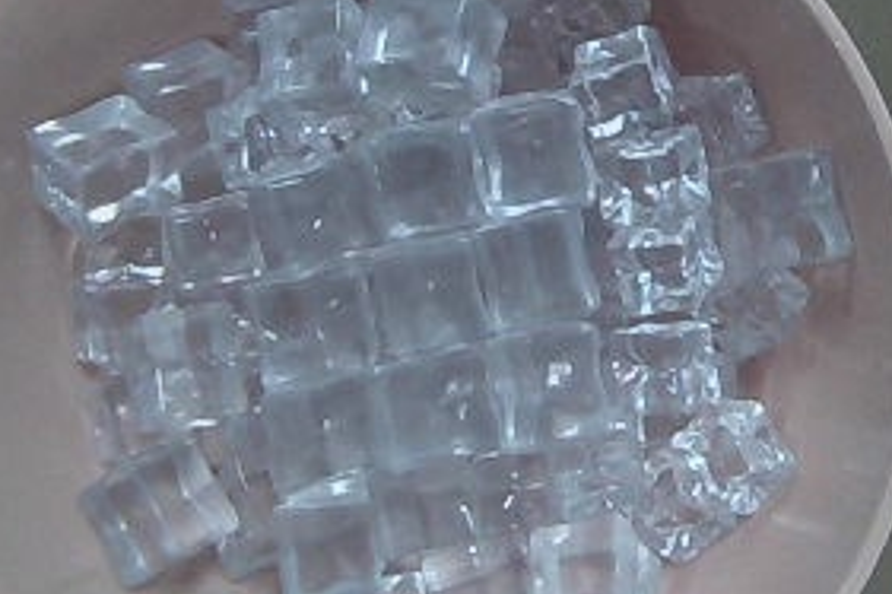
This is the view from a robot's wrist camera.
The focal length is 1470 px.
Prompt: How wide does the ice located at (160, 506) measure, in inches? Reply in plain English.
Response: The true width of the ice located at (160, 506) is 1.1 inches.

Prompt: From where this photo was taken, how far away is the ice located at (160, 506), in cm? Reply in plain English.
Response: The range from the camera to the ice located at (160, 506) is 32.3 centimetres.

